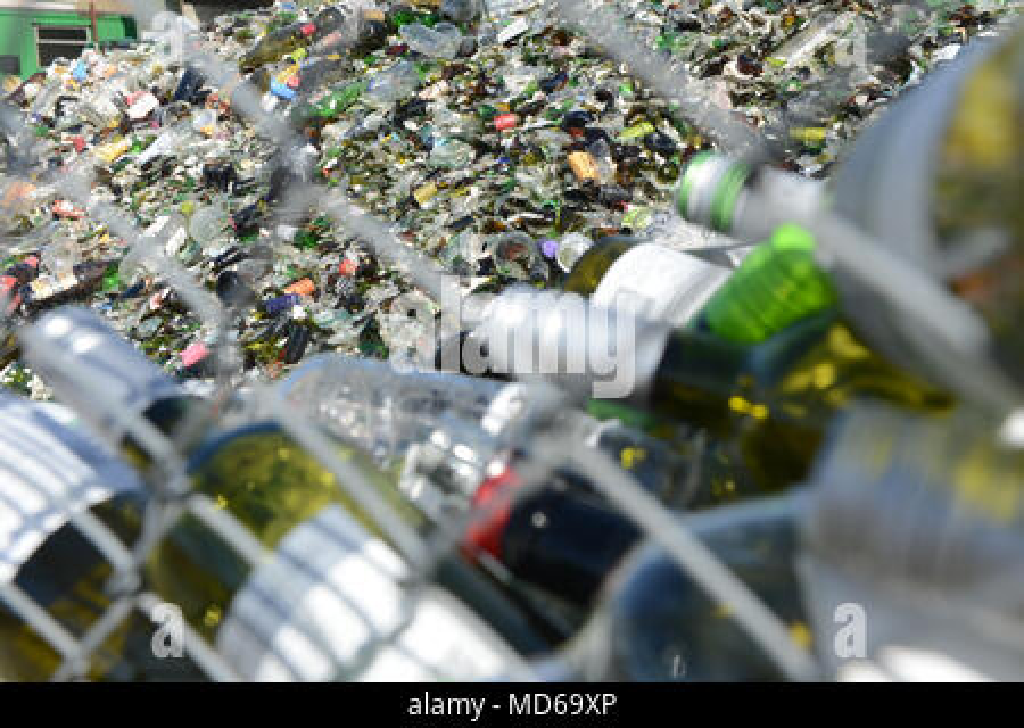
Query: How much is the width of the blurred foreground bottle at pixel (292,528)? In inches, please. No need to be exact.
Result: ~3 in
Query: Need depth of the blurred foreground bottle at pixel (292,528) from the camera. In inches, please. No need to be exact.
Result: ~22 in
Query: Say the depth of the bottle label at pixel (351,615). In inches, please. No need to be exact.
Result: ~20 in
